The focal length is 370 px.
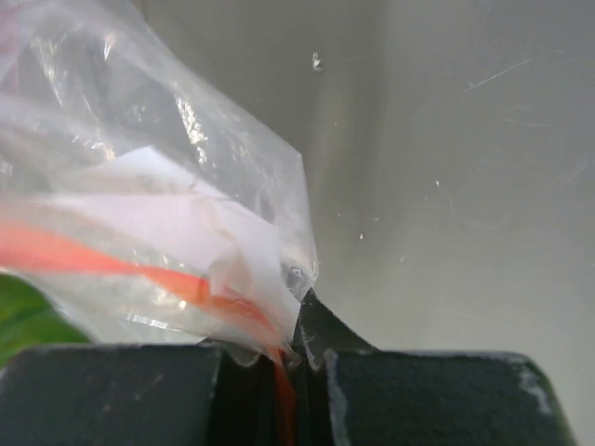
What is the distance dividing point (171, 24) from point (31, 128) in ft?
0.419

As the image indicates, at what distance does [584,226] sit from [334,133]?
0.118m

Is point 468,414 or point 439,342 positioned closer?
point 468,414

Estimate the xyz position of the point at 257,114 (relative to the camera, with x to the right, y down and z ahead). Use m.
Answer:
(-0.020, -0.055, 0.181)

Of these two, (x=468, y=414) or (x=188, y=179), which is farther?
(x=188, y=179)

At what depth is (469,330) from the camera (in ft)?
0.653

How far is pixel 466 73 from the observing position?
0.477 ft

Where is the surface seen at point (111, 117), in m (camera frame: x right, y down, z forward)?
(-0.108, -0.063, 0.210)

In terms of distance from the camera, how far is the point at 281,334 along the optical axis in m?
0.087

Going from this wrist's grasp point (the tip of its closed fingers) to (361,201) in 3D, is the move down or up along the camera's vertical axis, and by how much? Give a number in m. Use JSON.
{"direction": "up", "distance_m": 0.033}

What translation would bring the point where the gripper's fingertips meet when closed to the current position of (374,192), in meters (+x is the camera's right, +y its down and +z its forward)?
(0.042, -0.037, 0.032)

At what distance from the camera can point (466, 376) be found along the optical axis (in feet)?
0.107

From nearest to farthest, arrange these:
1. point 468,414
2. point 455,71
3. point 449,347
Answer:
1. point 468,414
2. point 455,71
3. point 449,347

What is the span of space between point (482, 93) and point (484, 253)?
0.075 metres

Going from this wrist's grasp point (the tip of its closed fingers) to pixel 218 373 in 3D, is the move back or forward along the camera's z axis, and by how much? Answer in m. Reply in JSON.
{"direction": "back", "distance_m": 0.115}

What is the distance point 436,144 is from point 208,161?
118mm

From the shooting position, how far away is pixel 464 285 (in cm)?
18.8

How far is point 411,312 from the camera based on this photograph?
0.206m

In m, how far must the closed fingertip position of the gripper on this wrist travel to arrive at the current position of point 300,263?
0.062

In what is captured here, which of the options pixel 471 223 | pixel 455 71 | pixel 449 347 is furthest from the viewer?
pixel 449 347

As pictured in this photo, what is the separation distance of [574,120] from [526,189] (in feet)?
0.103

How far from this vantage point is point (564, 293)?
17.3cm

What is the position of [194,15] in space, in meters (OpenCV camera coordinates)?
(-0.048, -0.098, 0.168)

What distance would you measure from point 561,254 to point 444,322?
0.068 m

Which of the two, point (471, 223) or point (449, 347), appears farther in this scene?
point (449, 347)

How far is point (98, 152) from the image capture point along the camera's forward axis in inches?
8.86

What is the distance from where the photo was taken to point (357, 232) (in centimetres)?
19.4
